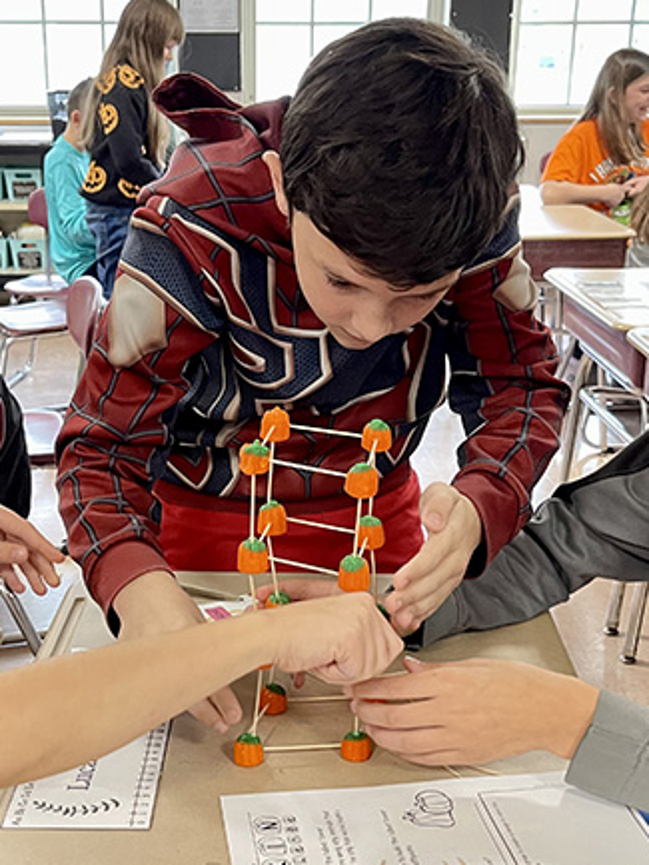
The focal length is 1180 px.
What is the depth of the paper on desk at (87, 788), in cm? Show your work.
Opposite edges: (1, 824), (165, 756)
Physical size ~ 14.4 cm
Size in the image = sqrt((165 - 1)**2 + (824 - 756)**2) = 178 px
Distance = focal length * physical size / size in the image = 1180 * 14.4 / 178 = 95.5 cm
